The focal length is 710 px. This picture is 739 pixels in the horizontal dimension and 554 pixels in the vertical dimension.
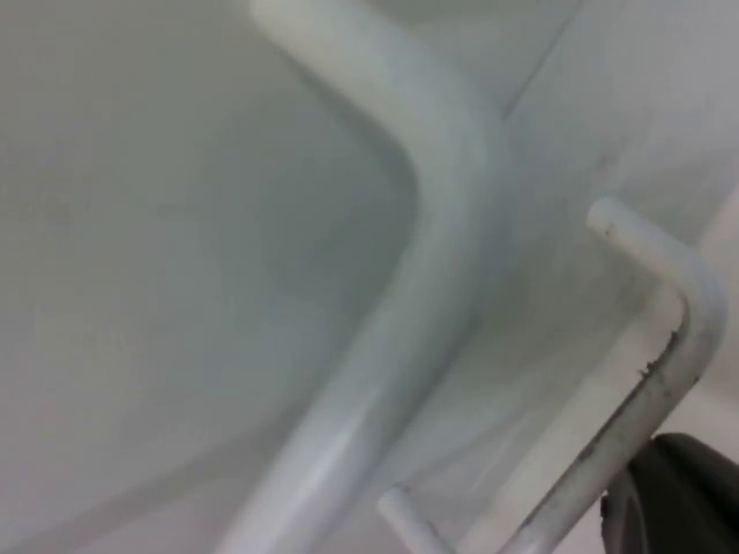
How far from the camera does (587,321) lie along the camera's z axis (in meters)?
0.172

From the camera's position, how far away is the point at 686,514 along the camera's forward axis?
0.293 feet

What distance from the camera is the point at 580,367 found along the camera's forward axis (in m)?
0.177

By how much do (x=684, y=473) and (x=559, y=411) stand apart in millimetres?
81

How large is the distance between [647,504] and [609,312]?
8.4 cm

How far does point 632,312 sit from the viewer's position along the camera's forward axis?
173mm

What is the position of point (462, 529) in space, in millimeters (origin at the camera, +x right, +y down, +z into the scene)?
(24, 64, 190)

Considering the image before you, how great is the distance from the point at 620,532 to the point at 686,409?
0.210ft

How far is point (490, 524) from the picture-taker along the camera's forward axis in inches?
7.36

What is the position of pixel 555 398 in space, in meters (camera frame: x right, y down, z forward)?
(0.046, 0.027, 0.180)

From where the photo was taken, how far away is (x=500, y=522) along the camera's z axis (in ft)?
0.607

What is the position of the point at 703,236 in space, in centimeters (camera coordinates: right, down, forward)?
(7.7, -1.3, 16.7)

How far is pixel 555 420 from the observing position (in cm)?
18.1

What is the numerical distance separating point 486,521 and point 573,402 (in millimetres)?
39

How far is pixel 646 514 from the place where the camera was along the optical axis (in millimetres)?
92

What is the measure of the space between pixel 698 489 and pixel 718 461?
11mm

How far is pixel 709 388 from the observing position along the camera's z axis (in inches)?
6.34
